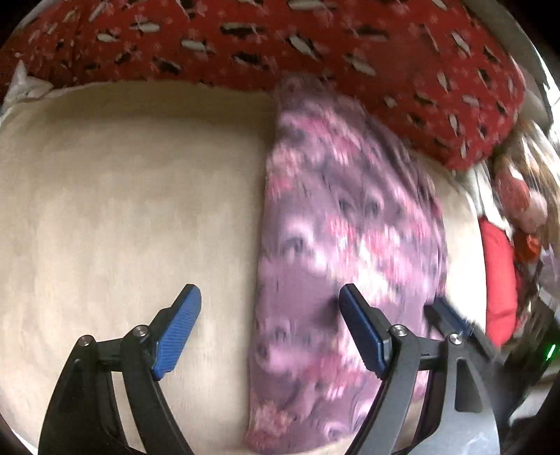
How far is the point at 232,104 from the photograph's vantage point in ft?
0.683

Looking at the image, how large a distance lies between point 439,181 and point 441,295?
0.696ft

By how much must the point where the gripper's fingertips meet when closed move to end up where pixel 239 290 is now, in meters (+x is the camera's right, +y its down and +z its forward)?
(-0.023, 0.006, 0.012)

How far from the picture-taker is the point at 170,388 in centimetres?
10.2

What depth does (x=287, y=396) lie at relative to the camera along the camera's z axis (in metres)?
0.104

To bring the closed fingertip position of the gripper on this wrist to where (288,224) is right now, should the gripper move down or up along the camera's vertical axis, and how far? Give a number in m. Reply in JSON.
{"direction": "up", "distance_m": 0.038}

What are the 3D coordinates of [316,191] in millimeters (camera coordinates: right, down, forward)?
(29, -27, 146)

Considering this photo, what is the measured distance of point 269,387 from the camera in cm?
10.8

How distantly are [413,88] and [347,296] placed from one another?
32.0 centimetres

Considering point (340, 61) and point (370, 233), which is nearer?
point (370, 233)

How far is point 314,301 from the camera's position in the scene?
0.125 meters

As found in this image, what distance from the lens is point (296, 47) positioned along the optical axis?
0.676ft

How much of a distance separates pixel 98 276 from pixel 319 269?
153 millimetres

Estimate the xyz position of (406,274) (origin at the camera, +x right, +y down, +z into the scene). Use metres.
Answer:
(0.107, 0.036, 0.148)

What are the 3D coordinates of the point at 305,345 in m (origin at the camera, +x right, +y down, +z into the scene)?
(0.019, 0.069, 0.116)

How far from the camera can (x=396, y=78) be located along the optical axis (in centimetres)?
21.5

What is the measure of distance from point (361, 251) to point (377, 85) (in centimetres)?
26.1

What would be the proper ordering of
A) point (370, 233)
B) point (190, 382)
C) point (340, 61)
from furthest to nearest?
point (340, 61)
point (370, 233)
point (190, 382)

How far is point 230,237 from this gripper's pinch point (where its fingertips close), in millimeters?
49

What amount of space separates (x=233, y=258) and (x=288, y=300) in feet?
0.165

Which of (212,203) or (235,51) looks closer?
(212,203)

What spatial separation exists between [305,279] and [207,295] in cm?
6.5

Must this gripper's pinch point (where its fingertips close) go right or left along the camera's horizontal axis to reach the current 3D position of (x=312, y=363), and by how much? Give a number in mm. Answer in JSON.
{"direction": "right", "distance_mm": 24}

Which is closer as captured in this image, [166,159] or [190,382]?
[190,382]

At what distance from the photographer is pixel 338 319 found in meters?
0.124

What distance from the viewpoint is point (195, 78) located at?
10.05 inches

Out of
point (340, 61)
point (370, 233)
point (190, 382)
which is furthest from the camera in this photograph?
point (340, 61)
